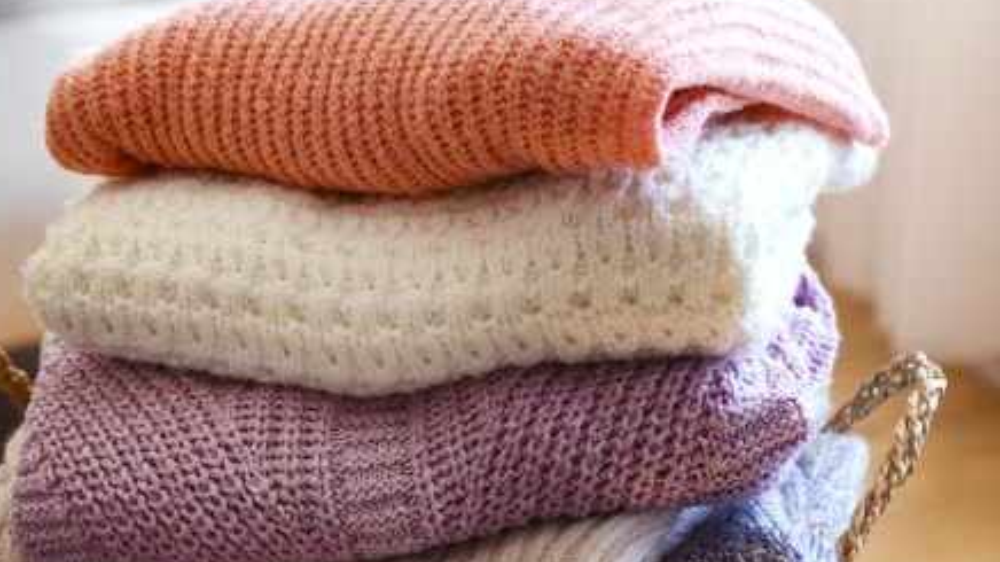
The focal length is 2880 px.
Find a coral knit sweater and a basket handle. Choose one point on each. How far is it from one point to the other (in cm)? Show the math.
Coral knit sweater: pixel (459, 74), depth ≈ 110.0 cm
Basket handle: pixel (902, 436), depth ≈ 114.6 cm
Difference across the image ≈ 22.7 cm
Depth difference = 114.6 - 110.0 = 4.6 cm
Distance = sqrt(difference across the image^2 + depth difference^2) = sqrt(22.7^2 + 4.6^2) = 23.2 cm
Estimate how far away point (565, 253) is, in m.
1.102
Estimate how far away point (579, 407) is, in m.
1.110
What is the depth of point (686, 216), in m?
1.078
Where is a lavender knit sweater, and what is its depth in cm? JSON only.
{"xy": [397, 450], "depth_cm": 113.1}
